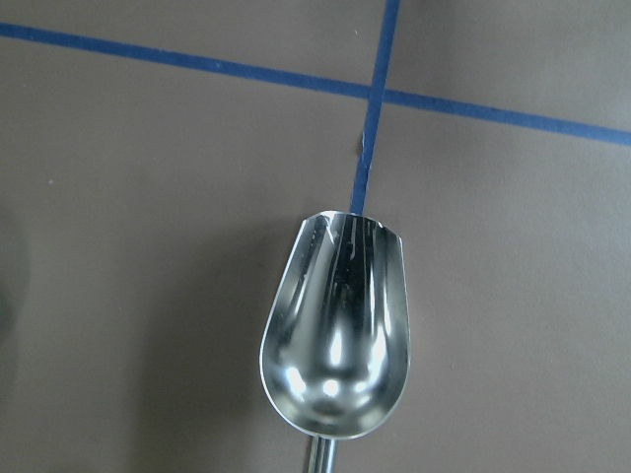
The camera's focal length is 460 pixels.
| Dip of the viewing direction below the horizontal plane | 90 degrees |
